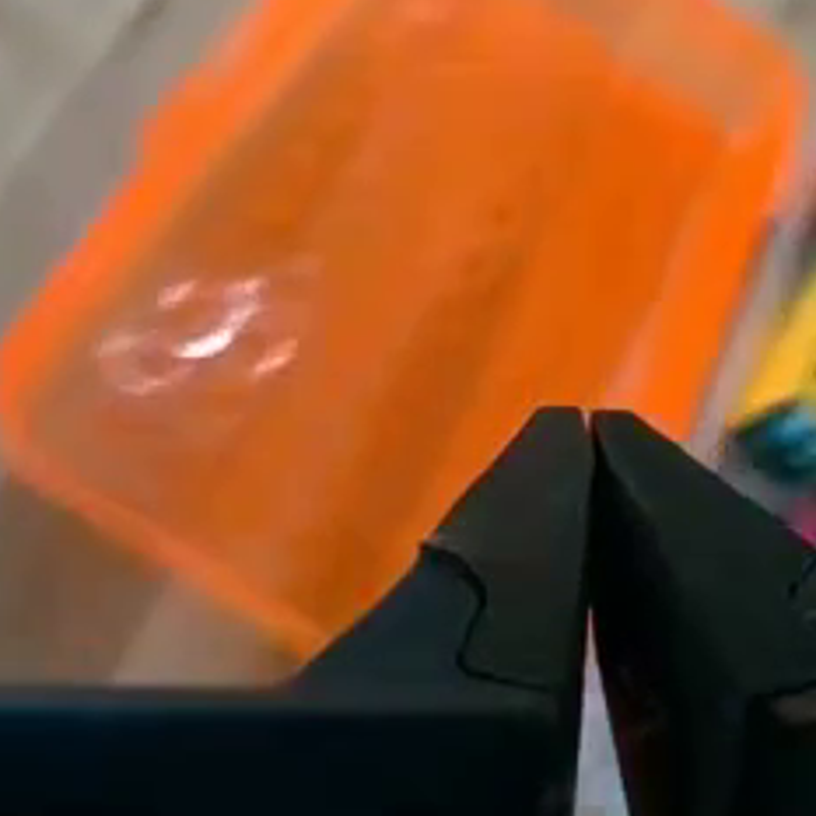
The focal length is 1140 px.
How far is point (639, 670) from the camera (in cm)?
8.4
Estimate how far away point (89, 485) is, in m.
0.256
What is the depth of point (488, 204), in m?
0.320
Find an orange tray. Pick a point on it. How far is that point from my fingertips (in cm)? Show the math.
Where the fingertips would meet: pixel (607, 469), depth ≈ 11.0 cm
Orange tray: pixel (418, 243), depth ≈ 30.8 cm
Forward = object depth − fingertip depth = 30.8 − 11.0 = 19.8 cm
Right of the fingertips ≈ -3.3 cm
Down from the fingertips ≈ -2.7 cm
Total distance = √(forward² + right² + down²) = √(19.8² + (-3.3)² + (-2.7)²) = 20.3 cm
